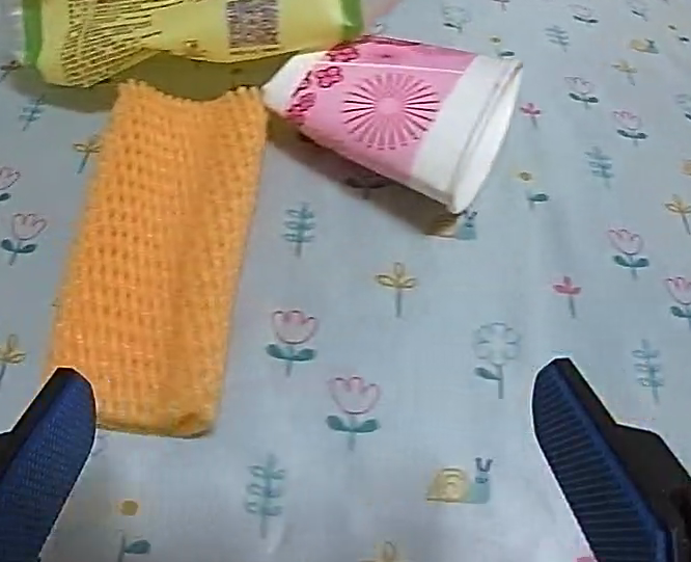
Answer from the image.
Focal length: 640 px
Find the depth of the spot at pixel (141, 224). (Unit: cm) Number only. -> 21.0
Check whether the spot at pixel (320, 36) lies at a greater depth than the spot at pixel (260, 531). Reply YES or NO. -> YES.
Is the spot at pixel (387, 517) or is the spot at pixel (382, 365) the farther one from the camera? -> spot at pixel (382, 365)
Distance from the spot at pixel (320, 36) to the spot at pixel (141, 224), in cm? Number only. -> 10.0
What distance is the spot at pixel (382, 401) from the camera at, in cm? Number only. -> 19.7
